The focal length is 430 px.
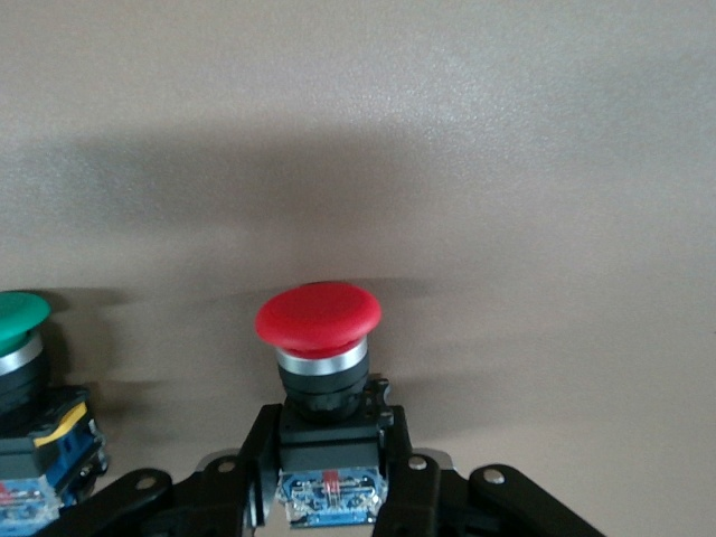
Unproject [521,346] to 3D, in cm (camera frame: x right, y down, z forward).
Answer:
(6.0, 2.8, 16.0)

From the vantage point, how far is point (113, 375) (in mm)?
161

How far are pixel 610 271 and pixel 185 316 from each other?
0.152 m

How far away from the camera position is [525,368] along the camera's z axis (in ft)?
0.533

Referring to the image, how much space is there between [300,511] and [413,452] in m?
0.048

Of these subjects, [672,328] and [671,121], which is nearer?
[671,121]

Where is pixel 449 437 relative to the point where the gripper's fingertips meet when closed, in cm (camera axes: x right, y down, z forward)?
(4.6, 0.6, 0.6)

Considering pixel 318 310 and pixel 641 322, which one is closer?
pixel 318 310

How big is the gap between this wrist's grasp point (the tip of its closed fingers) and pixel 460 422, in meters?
0.050

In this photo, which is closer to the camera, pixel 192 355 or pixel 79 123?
pixel 79 123

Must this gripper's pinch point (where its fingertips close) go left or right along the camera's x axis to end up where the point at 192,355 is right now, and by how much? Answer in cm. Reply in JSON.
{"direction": "left", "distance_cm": 5.1}

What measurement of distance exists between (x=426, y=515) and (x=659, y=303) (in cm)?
12.3

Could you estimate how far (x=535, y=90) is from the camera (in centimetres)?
13.6

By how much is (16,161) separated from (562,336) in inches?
7.71

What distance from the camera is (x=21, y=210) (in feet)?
0.468

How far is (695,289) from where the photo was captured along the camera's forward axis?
15.5cm

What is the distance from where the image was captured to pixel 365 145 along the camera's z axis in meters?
0.139

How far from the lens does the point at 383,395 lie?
15.3 centimetres

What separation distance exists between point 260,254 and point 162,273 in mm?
35

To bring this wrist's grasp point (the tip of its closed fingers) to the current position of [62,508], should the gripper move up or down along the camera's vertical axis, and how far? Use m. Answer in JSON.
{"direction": "down", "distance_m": 0.022}

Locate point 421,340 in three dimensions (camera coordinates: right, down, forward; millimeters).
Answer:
(22, 26, 159)

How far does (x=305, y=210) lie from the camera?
5.70 inches

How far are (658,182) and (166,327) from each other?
178 mm

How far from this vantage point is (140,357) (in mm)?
158

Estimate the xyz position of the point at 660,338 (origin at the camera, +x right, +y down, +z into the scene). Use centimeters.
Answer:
(11.2, 2.5, 16.0)
